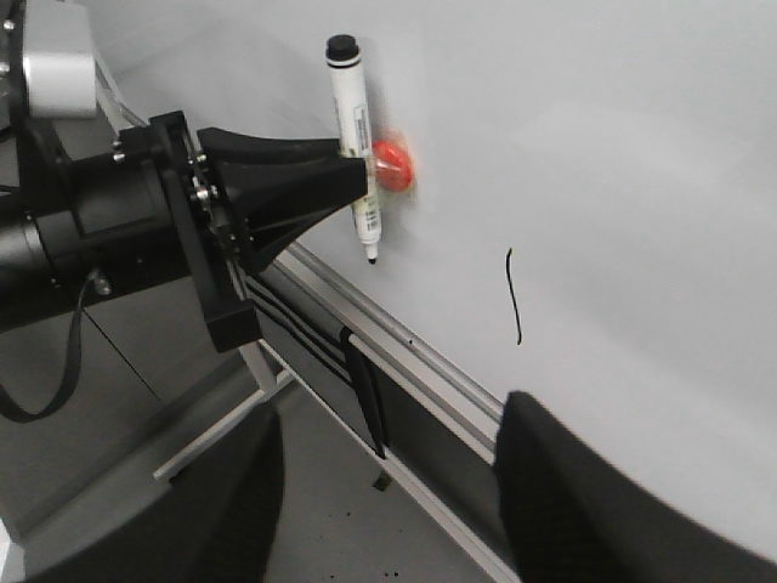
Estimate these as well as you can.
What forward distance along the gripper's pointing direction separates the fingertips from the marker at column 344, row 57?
167 millimeters
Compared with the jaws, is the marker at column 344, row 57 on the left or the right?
left
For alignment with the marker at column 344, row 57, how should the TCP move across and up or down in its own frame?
left 19 millimeters / up 70 millimeters
